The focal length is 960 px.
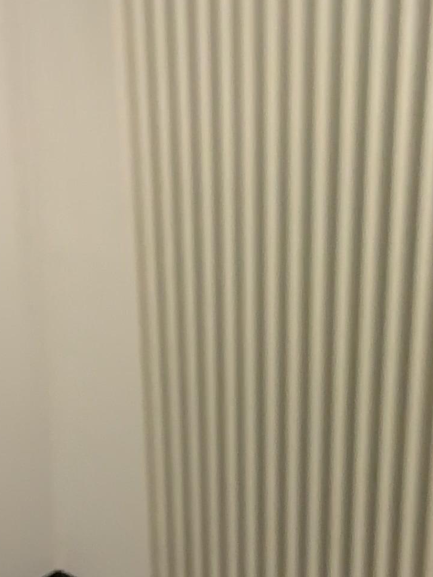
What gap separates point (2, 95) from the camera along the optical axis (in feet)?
6.50

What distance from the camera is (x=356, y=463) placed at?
153 cm

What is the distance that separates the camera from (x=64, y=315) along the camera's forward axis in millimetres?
2078

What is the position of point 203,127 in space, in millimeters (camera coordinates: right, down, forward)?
(-20, -263, 1572)

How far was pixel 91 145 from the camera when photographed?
1.87 meters

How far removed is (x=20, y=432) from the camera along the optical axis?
2188mm

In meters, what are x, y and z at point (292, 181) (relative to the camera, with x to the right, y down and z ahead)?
(0.12, -0.17, 1.47)

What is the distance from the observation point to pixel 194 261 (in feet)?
5.45

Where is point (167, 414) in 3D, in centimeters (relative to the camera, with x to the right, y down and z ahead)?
(-9, 24, 181)

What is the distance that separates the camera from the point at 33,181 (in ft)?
6.65

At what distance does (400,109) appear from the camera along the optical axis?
131 cm

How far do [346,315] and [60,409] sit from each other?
93 cm

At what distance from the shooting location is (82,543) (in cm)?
225
